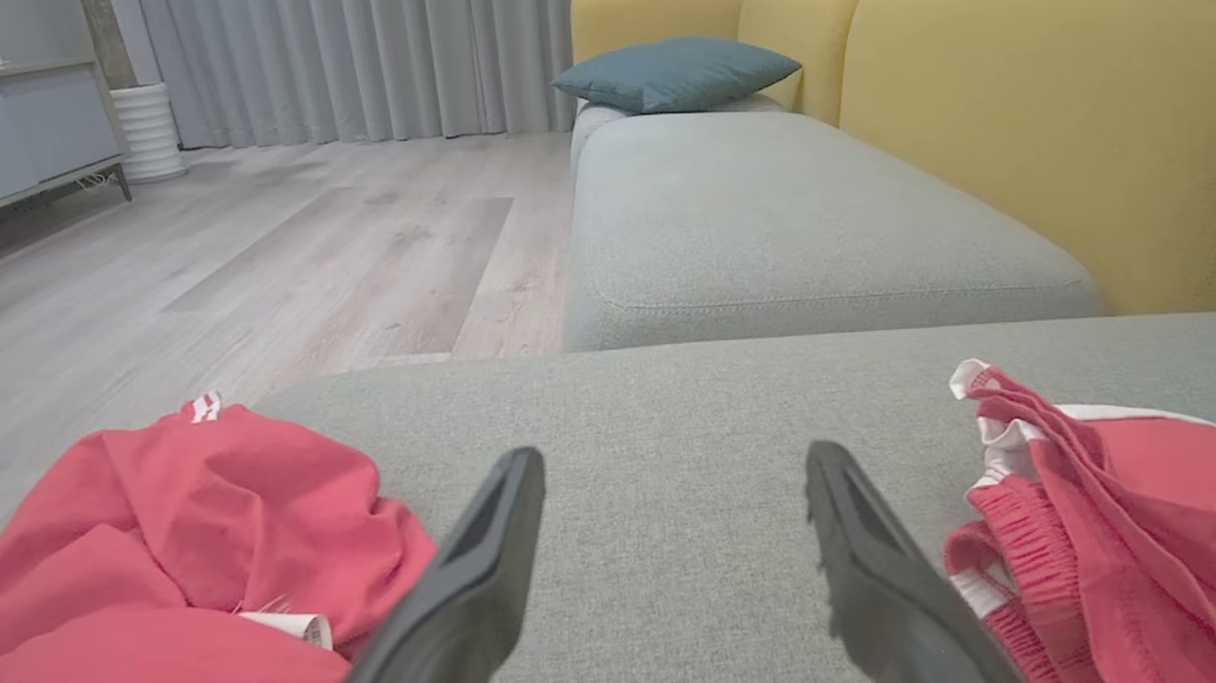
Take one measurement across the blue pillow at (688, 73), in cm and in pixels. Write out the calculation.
True span ≈ 64.6 cm
Edge pixels: (555, 80), (799, 68)
Span in pixels = √((799 - 555)² + (80 - 68)²) = 244 px
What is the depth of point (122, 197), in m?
2.53
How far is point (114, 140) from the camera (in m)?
2.39
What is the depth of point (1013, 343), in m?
0.46
